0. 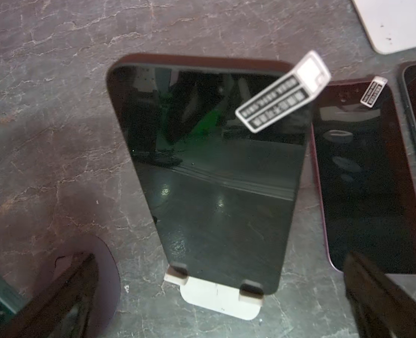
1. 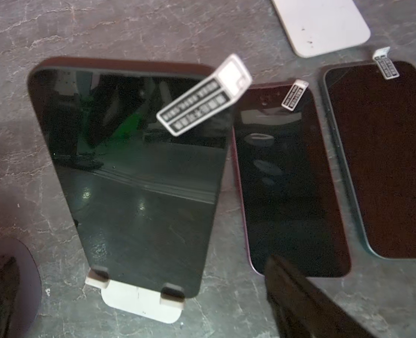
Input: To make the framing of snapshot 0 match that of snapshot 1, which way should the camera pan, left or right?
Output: right
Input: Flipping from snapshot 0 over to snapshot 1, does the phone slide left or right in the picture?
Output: left
